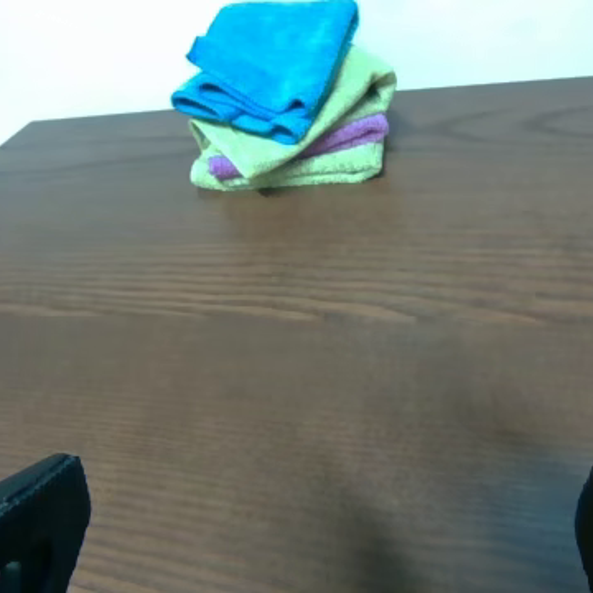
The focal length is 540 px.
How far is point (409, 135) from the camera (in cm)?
49.8
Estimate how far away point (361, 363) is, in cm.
30.4
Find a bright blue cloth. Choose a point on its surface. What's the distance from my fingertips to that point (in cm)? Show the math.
Where the fingertips would meet: at (323, 487), depth ≈ 9.5 cm
Bright blue cloth: at (267, 55), depth ≈ 43.0 cm
Ahead = object depth − fingertip depth = 43.0 − 9.5 = 33.5 cm
Right of the fingertips ≈ -4.9 cm
Down from the fingertips ≈ -22.9 cm
Distance = √(ahead² + right² + down²) = √(33.5² + (-4.9)² + (-22.9)²) = 40.9 cm
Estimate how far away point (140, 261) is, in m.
0.41
